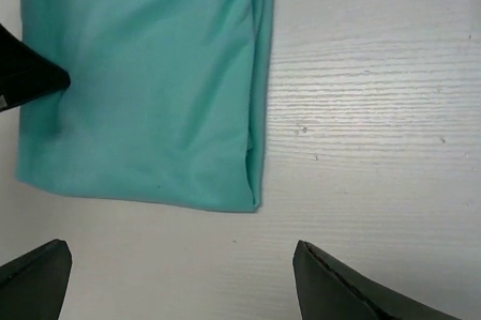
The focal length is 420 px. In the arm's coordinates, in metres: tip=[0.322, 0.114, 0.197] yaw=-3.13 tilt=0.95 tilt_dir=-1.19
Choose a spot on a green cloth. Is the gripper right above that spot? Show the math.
Green cloth: at (159, 35)
Spot straight below the gripper: (299, 223)
Offset right in the picture ≈ -0.119 m
Offset up in the picture ≈ 0.154 m
Picture right, in the arm's axes = (cos(yaw), sin(yaw)) = (cos(-3.13), sin(-3.13)) = (-1.000, -0.012)
Picture up, in the arm's axes = (-sin(yaw), cos(yaw)) = (0.012, -1.000)
Move = offset right · picture right + offset up · picture up = -0.119 · (-1.000, -0.012) + 0.154 · (0.012, -1.000) = (0.121, -0.153) m
Target = tip + move = (0.322, 0.114) + (0.121, -0.153) = (0.443, -0.039) m
Length of the move = √(0.121² + (-0.153)²) = 0.195 m
Lined up (within 0.02 m)? 0.195 ≥ 0.02, so no
